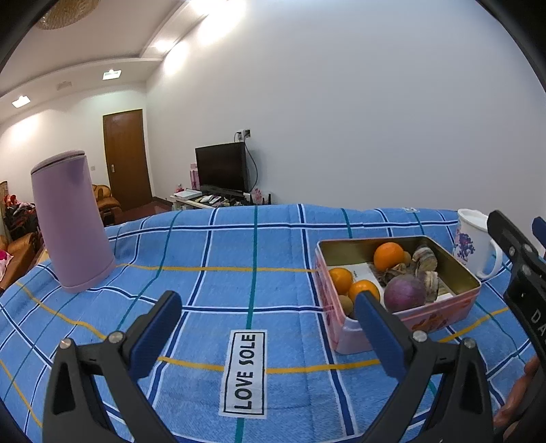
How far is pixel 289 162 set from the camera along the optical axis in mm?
1539

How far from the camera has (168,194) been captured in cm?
340.8

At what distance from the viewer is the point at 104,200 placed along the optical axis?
8.609 feet

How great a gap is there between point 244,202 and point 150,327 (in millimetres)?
1617

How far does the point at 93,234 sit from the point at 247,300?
0.943ft

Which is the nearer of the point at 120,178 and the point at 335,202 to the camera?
the point at 335,202

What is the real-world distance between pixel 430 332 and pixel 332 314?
4.93 inches

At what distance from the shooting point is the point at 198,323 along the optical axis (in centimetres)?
21.1

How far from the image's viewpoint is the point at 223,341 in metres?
0.187

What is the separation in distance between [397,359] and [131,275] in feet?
1.164

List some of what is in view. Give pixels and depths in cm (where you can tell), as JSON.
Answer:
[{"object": "tall light purple kettle", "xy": [69, 222]}, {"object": "blue checked cloth", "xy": [211, 259], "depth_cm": 31.8}]

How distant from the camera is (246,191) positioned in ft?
5.796

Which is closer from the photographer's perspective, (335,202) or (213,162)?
(335,202)

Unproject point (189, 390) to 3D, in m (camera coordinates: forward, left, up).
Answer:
(0.132, 0.066, -0.134)

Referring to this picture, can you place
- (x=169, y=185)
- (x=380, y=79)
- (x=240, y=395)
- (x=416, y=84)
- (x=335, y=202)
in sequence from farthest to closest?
(x=169, y=185) → (x=335, y=202) → (x=380, y=79) → (x=416, y=84) → (x=240, y=395)

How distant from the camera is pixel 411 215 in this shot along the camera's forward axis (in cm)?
33.0

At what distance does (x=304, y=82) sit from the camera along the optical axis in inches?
47.03

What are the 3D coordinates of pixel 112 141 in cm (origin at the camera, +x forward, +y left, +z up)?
(300.3, 307.1, 181.5)
